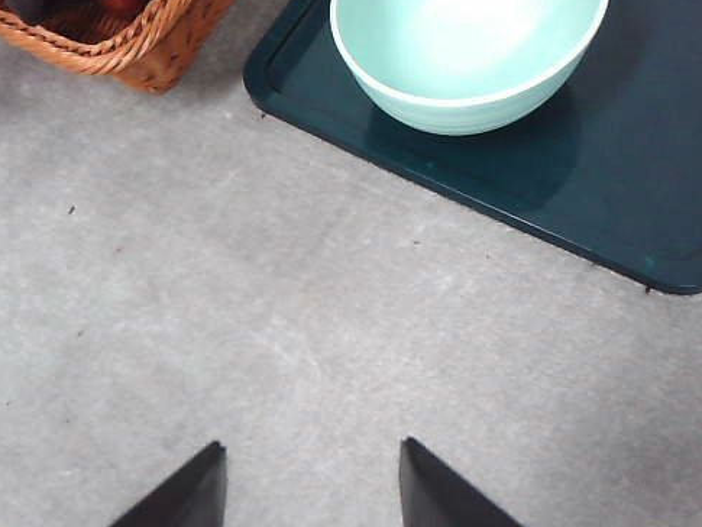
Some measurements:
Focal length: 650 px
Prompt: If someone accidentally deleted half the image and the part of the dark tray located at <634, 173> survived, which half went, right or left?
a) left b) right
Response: a)

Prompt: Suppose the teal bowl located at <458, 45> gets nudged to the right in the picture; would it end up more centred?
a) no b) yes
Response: a)

